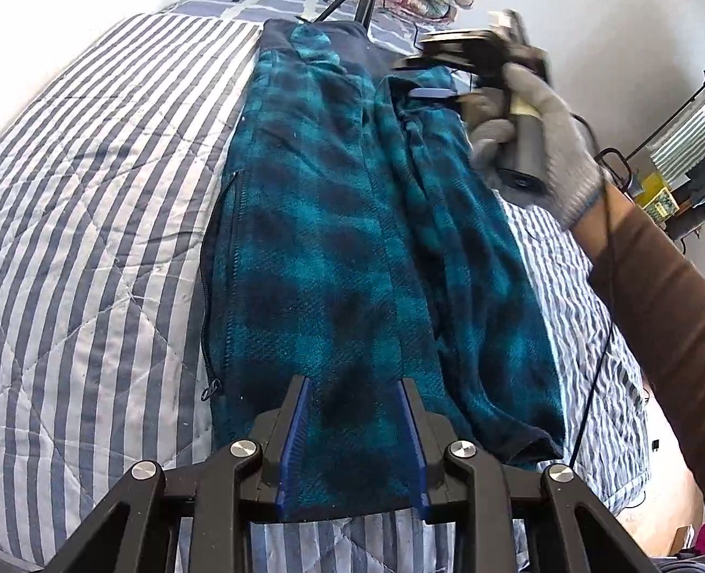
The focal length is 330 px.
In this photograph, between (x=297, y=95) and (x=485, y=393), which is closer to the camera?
(x=485, y=393)

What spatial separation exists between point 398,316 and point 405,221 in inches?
4.29

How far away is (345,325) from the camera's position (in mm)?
206

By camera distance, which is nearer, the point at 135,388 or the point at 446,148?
the point at 135,388

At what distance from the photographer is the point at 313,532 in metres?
0.164

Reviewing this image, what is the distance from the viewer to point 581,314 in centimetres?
38.4

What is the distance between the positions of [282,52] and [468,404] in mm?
445

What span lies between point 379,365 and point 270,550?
13.8 centimetres

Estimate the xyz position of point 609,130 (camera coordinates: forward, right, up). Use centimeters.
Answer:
(155.6, 172.5, 107.7)

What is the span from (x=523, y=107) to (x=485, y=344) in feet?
0.638

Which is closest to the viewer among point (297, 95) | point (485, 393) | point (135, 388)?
point (135, 388)

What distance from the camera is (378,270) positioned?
238 mm

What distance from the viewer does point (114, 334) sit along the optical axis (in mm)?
171

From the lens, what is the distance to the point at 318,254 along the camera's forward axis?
221 millimetres

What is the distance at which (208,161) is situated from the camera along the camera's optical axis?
0.852 feet

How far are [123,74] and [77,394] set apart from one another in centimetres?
36.7

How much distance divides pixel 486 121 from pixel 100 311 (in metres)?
0.319

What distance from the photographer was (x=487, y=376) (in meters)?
0.231

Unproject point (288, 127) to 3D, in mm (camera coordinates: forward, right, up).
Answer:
(273, -57, 144)

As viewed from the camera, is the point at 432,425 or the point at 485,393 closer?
the point at 432,425

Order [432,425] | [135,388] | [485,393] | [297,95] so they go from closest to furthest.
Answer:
[432,425], [135,388], [485,393], [297,95]

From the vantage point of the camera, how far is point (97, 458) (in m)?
0.133

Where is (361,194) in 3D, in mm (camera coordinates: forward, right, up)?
(277, 8, 78)
